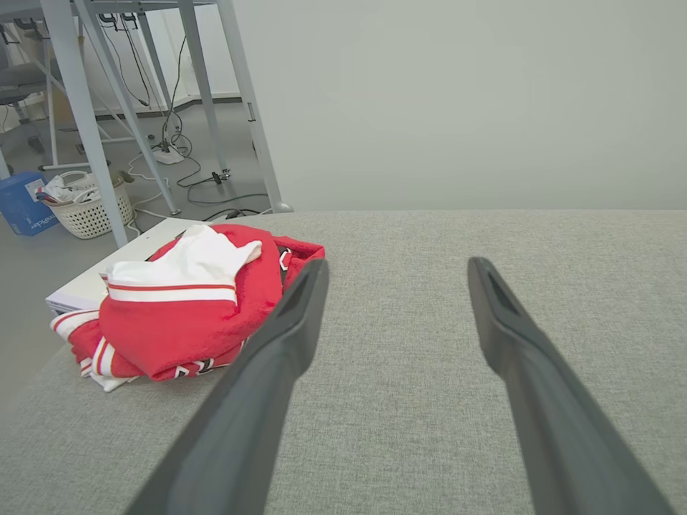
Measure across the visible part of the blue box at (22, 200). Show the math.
Real size ≈ 20.6 cm
Edges: (11, 176), (37, 232)
Size in the image = √((37 − 11)² + (232 − 176)²) = 62 px
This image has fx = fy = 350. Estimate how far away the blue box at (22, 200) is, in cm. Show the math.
Distance from the camera = focal length × real size / size in the image = 350 × 20.6 / 62 = 116.3 cm
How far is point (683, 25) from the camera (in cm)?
47.0
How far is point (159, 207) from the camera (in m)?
1.32
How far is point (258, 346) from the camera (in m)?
0.07
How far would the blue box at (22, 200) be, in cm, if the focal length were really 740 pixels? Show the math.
Distance from the camera = focal length × real size / size in the image = 740 × 20.6 / 62 = 245.9 cm
